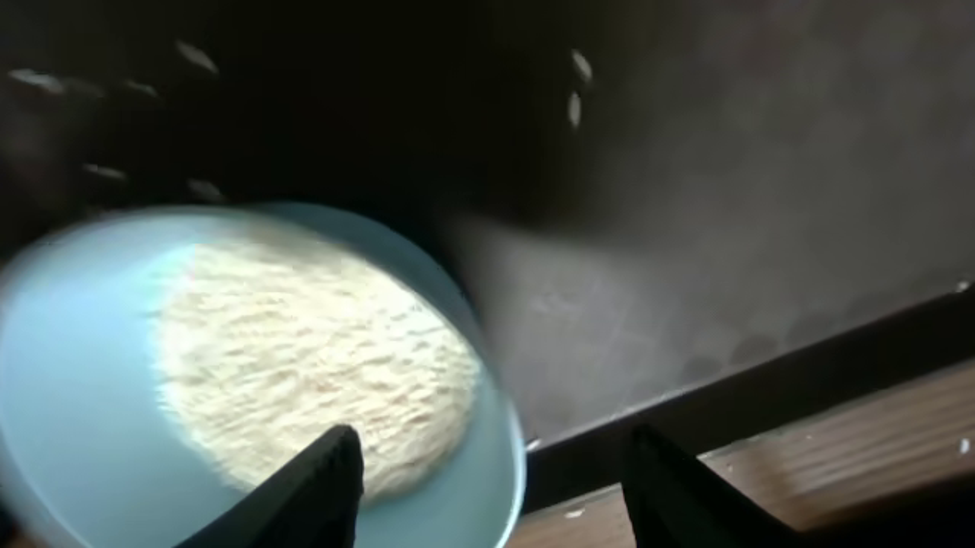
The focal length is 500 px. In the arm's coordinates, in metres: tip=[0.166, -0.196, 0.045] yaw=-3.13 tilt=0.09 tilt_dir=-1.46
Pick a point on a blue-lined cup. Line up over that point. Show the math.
Blue-lined cup: pixel (306, 366)
Where the gripper would land: (490, 326)
Error right in the picture: about -0.053 m
Error up in the picture: about -0.010 m
Picture right, in the arm's axes = (cos(yaw), sin(yaw)) = (cos(-3.13), sin(-3.13)) = (-1.000, -0.012)
Picture up, in the arm's axes = (-sin(yaw), cos(yaw)) = (0.012, -1.000)
Move = error right * picture right + error up * picture up = -0.053 * (-1.000, -0.012) + (-0.010) * (0.012, -1.000) = (0.053, 0.011) m
New position = tip + move = (0.166, -0.196) + (0.053, 0.011) = (0.219, -0.185) m
Distance to move = sqrt(0.053^2 + 0.011^2) = 0.054 m
Already lined up (within 0.02 m)? 0.054 >= 0.02, so no
